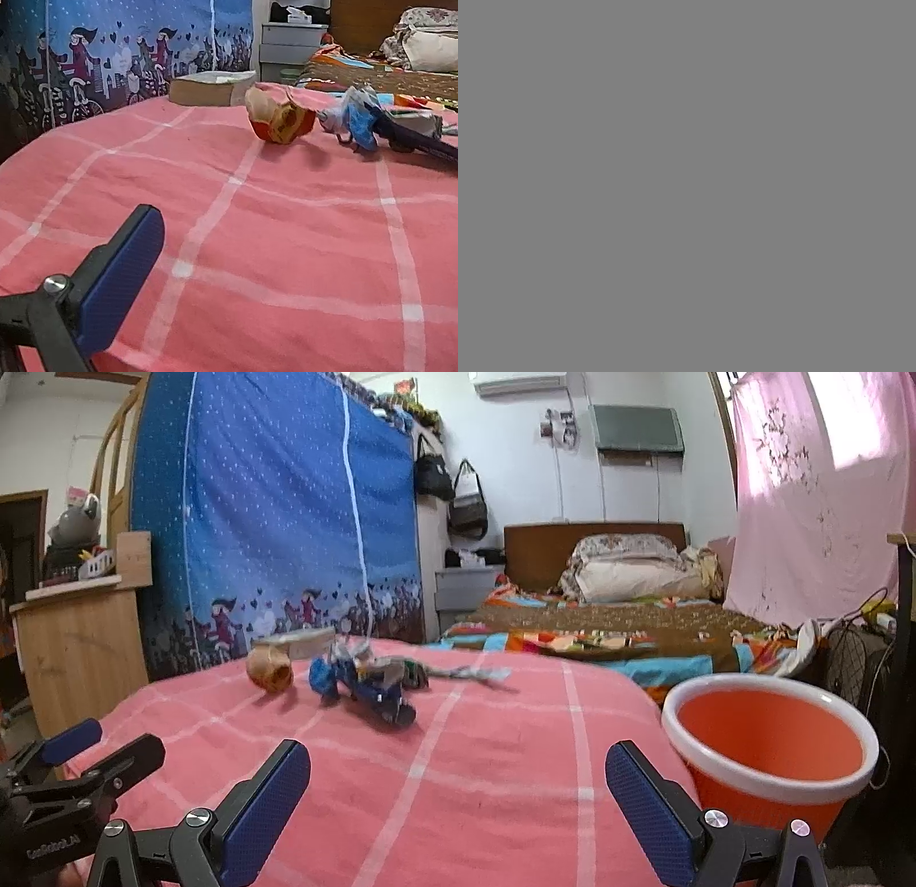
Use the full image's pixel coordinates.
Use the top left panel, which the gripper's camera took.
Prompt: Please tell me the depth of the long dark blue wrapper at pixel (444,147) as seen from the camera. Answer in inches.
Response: Close to 9.2 inches.

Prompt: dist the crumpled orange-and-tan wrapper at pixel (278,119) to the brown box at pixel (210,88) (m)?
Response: It's about 0.169 metres.

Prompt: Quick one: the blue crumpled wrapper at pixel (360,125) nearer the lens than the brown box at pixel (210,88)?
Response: yes

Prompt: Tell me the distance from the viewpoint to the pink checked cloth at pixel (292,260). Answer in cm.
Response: Its depth is about 17.2 centimetres.

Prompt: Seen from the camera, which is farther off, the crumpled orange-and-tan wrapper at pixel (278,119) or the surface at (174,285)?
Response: It would be the crumpled orange-and-tan wrapper at pixel (278,119).

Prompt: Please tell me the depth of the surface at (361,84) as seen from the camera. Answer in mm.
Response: About 1304 millimetres.

